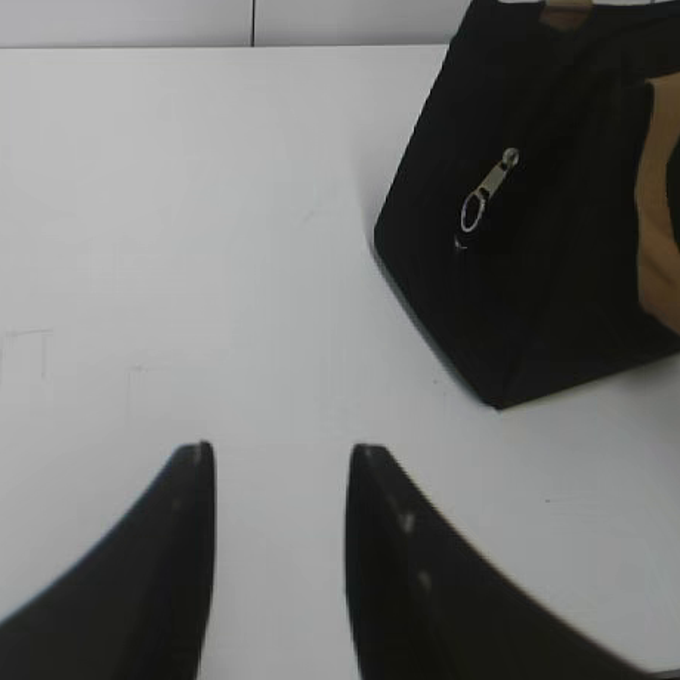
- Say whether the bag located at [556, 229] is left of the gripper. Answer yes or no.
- no
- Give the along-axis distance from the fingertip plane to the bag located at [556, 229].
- about 23.1 centimeters
